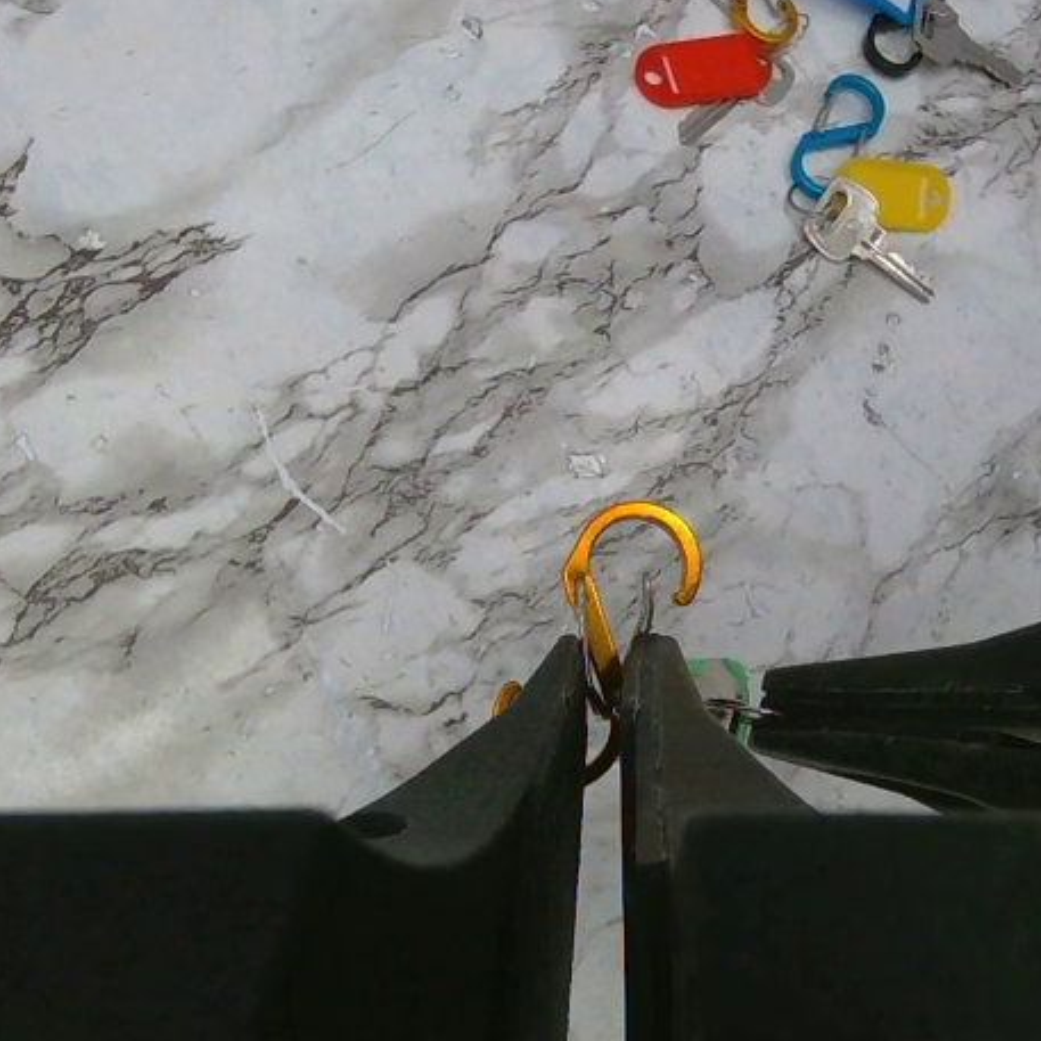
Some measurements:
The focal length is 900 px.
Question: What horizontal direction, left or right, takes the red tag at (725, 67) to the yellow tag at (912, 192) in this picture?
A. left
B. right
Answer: B

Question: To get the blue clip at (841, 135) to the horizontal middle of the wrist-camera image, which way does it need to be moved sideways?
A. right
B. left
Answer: B

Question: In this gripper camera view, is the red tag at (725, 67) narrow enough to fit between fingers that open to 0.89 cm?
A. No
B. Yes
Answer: A

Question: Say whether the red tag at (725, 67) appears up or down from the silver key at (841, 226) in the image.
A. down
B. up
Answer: B

